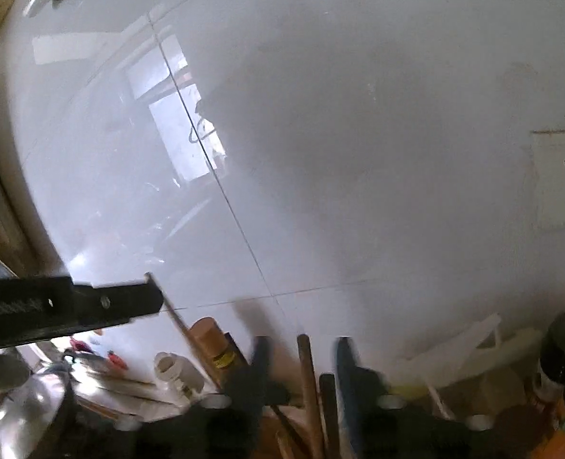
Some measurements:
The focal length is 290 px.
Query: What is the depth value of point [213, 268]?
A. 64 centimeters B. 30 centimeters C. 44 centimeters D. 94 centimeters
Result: B
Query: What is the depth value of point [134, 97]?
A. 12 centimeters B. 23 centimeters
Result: B
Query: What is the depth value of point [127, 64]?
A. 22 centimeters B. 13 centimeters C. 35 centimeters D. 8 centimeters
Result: A
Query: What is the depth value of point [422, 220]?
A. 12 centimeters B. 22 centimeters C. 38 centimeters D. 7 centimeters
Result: B
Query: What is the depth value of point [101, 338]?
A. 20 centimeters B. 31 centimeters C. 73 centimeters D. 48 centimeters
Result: D
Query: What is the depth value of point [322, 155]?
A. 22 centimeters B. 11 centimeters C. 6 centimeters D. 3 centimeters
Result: A
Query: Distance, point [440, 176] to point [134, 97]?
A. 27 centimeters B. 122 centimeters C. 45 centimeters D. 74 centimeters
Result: A
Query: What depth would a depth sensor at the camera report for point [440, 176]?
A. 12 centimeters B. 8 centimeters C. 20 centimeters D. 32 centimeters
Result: C
